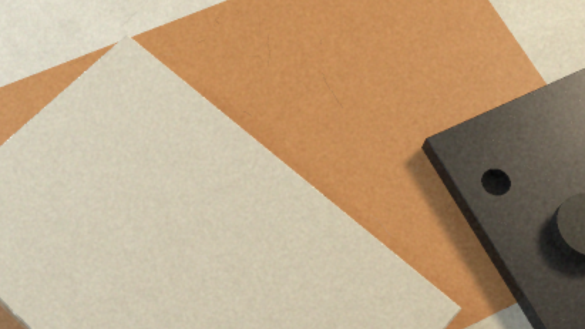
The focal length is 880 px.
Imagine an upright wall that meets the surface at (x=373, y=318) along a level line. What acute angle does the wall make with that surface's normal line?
0°.
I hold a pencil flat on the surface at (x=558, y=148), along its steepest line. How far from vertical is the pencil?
90°.
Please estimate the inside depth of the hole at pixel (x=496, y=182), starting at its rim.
8 mm.
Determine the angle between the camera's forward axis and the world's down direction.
25°.
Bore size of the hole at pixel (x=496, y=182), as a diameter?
14 mm.
